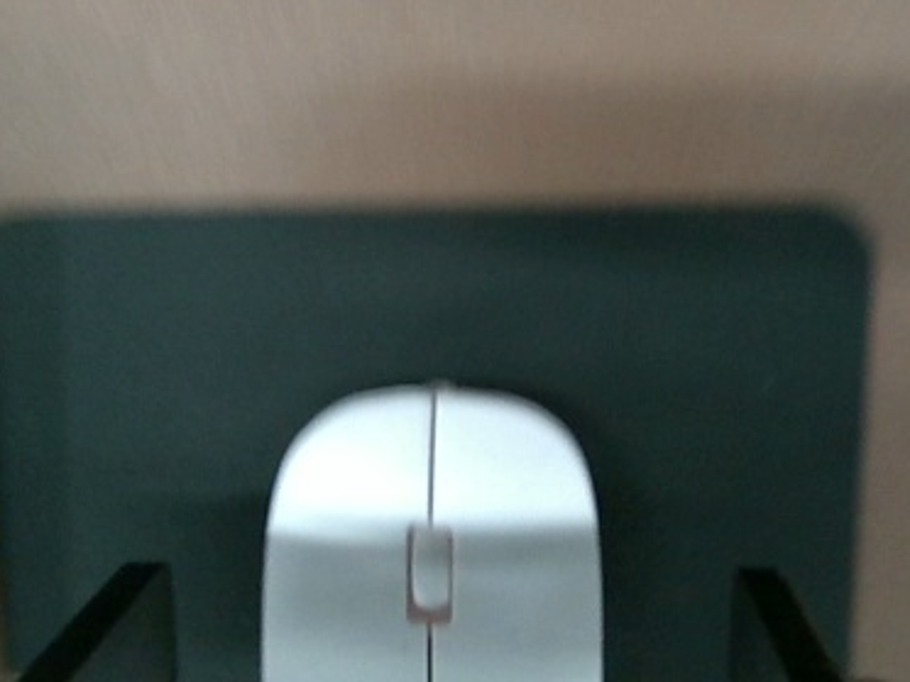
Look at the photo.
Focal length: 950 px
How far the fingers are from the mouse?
12 millimeters
